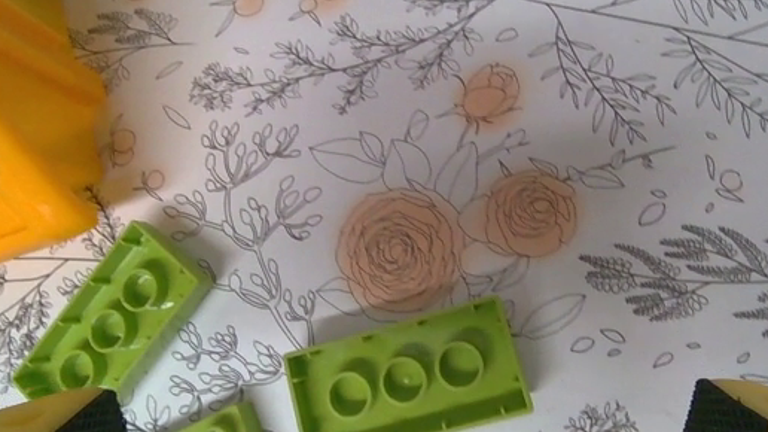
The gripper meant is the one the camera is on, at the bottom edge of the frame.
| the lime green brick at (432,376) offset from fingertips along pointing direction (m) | 0.054 |
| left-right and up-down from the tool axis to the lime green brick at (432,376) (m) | right 0.009; down 0.043 |
